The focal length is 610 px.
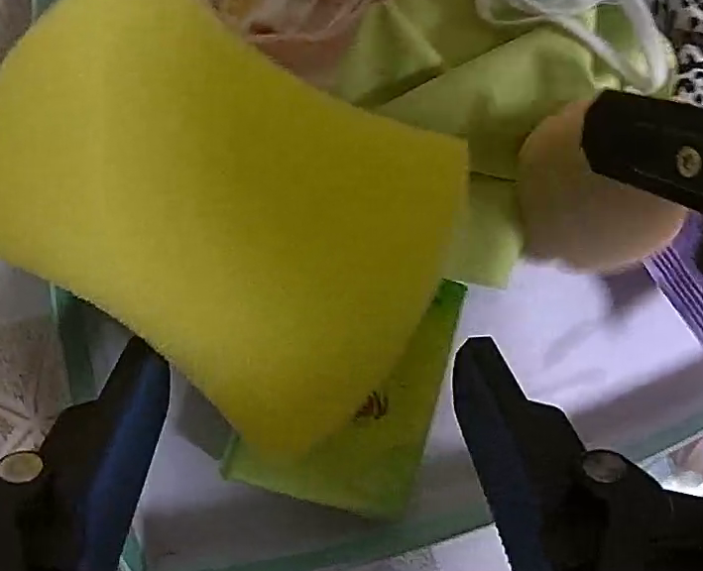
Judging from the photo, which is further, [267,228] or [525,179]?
[525,179]

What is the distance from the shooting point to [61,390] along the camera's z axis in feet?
0.506

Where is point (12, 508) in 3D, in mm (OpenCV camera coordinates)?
(-43, 31, 67)

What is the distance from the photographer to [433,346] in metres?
0.150

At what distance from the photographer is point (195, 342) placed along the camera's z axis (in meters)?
0.102

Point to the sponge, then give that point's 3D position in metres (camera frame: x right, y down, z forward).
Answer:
[201,198], at (-0.027, -0.015, 0.106)

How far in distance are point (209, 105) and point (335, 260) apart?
0.123 ft

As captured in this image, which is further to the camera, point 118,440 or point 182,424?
point 182,424

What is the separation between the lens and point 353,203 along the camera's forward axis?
0.114 metres

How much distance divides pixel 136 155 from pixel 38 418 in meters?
0.092

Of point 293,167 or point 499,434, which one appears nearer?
point 499,434

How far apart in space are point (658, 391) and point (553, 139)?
0.328 feet

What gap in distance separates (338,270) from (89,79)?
0.059 m

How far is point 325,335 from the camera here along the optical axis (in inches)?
4.33

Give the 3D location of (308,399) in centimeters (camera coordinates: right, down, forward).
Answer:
(-0.8, 2.1, 11.0)

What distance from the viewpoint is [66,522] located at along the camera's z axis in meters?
0.069

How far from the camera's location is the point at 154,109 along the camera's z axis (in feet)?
0.344

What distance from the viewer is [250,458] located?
0.139 meters
